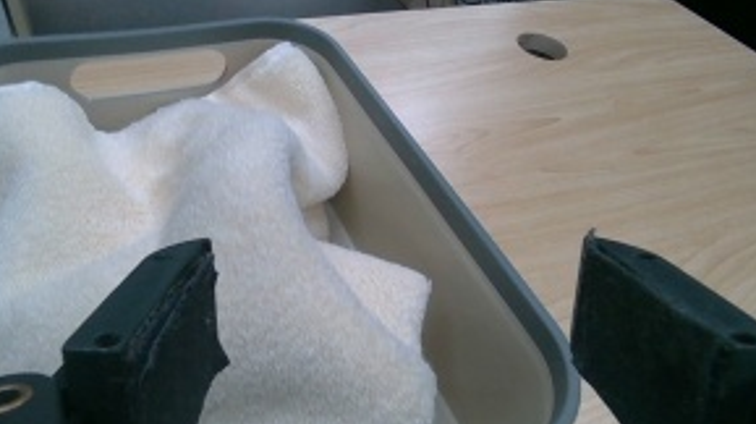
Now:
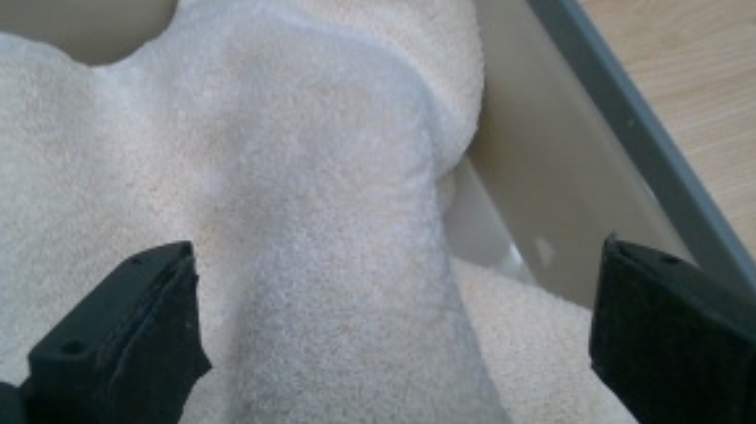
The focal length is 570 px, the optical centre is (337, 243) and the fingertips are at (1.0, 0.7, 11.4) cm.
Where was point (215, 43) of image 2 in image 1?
[177, 113]
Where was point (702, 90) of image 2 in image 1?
[509, 204]
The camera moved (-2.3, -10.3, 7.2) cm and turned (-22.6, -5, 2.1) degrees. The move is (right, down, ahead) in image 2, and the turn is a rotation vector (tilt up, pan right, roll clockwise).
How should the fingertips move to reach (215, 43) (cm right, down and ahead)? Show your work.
Match in image 1: (177, 113)
Lens distortion: small
Corrected for the turn = (177, 113) rotated by (22.6, 5, -2.1) degrees = (195, -149)
Parallax in y = -149 − 43 = -192 px
Pixels from centre = -149 − 243 = -392 px
Depth = (focal length × move down − pixels from centre × move ahead) ÷ parallax = (570 × (-10.3) − (-392) × 7.2) ÷ (-192) = (-5871 − (-2822.4)) ÷ (-192) = -3048.6 ÷ (-192) = 15.9 cm
Right of the camera = (x − centre x) × depth ÷ focal length = (215 − 337) × 15.9 ÷ 570 = -3.4 cm
Down from the camera = (y − centre y) × depth ÷ focal length = (43 − 243) × 15.9 ÷ 570 = -5.6 cm
Offset = (right, down, depth) − fingertips = (-3.4, -5.6, 15.9) − (1.0, 0.7, 11.4) = (-4.4, -6.3, 4.5) cm
Between the fingers? no
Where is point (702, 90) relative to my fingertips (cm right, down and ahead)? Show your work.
Match in image 1: (509, 204)
Lens distortion: small
Corrected for the turn = (509, 204) rotated by (22.6, 5, -2.1) degrees = (584, -56)
Parallax in y = -56 − 90 = -146 px
Pixels from centre = -56 − 243 = -299 px
Depth = (focal length × move down − pixels from centre × move ahead) ÷ parallax = (570 × (-10.3) − (-299) × 7.2) ÷ (-146) = (-5871 − (-2152.8)) ÷ (-146) = -3718.2 ÷ (-146) = 25.5 cm
Right of the camera ≈ 16.5 cm
Down from the camera ≈ -7.0 cm
Offset = (right, down, depth) − fingertips = (16.5, -7.0, 25.5) − (1.0, 0.7, 11.4) = (15.5, -7.7, 14.1) cm
Between the fingers? no
